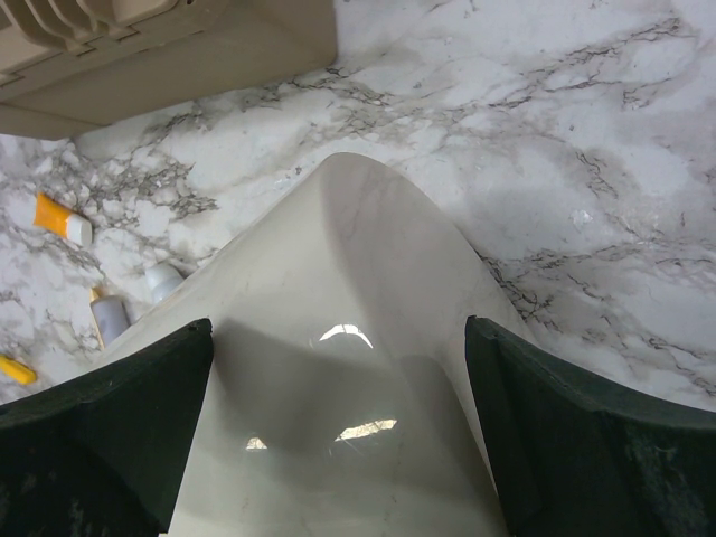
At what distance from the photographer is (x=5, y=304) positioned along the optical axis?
0.641 m

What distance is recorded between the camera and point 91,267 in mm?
550

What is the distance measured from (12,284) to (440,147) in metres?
0.644

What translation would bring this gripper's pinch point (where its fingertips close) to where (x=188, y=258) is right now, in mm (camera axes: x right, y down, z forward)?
(-183, -33, 330)

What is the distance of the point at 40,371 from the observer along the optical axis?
0.615 m

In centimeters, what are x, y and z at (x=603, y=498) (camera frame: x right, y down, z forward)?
(3.8, 3.5, 6.7)

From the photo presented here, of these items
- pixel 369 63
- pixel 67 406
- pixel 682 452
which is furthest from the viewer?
pixel 369 63

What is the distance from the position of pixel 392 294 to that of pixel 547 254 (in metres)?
0.230

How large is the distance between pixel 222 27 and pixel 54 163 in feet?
1.379

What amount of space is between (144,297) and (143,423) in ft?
1.527

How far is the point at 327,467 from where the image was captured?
12.0cm

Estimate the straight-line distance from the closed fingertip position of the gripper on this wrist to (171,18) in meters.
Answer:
0.204

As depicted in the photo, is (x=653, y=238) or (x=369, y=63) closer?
(x=653, y=238)

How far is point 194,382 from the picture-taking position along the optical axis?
4.90 inches

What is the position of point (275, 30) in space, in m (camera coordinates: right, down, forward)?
(-0.060, -0.168, 0.304)

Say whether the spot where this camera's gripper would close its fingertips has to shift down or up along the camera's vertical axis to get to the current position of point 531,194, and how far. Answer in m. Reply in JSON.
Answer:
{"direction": "up", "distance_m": 0.078}

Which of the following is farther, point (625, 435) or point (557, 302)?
point (557, 302)

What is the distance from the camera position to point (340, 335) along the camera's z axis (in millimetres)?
121

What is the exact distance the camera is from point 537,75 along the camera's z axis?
0.320 metres

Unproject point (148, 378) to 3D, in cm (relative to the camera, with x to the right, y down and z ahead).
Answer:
(-4.8, 2.4, 9.8)

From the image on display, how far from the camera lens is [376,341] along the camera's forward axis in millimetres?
119

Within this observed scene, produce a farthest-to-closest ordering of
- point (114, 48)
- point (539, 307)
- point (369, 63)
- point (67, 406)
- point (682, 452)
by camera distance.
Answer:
point (369, 63) > point (539, 307) > point (114, 48) > point (67, 406) > point (682, 452)

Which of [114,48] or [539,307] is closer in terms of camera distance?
[114,48]

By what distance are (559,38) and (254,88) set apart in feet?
0.894

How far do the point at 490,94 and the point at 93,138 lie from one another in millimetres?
470

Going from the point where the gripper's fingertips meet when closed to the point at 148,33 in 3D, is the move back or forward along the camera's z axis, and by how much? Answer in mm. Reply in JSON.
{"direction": "forward", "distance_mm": 101}

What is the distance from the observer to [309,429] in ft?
0.402
